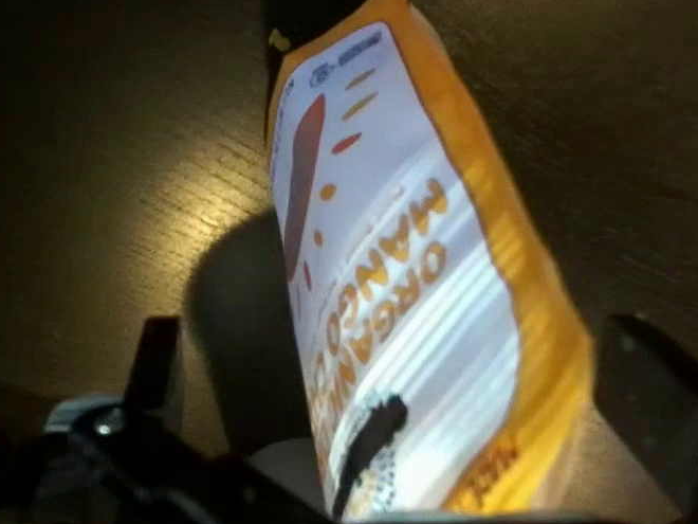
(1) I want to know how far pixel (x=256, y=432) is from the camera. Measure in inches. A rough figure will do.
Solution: About 16 inches
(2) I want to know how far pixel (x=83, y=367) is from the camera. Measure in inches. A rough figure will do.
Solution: About 14 inches
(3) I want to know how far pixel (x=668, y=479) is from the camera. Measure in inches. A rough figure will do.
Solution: About 6 inches
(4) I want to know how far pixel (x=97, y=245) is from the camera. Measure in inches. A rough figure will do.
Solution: About 12 inches
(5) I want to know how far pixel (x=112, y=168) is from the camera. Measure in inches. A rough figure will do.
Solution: About 11 inches
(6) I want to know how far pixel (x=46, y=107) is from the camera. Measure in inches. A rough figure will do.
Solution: About 11 inches
